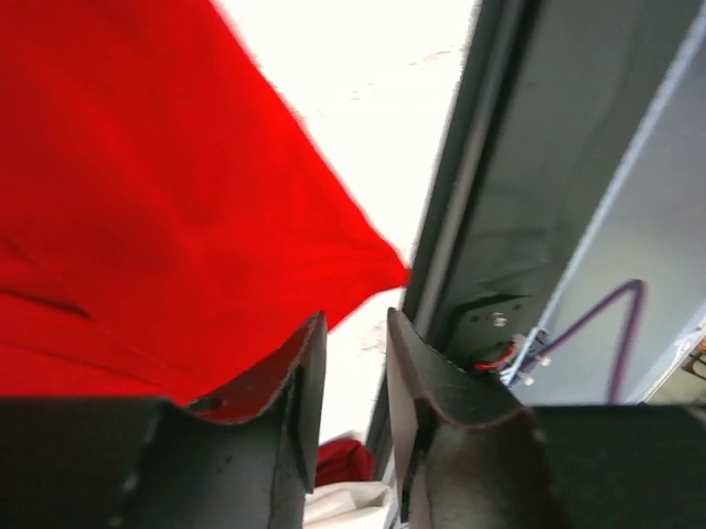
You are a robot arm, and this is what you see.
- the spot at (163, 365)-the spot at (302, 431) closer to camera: spot at (302, 431)
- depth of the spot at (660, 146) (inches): 11.4
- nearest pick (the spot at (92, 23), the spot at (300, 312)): spot at (92, 23)
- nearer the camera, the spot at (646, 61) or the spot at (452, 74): spot at (452, 74)
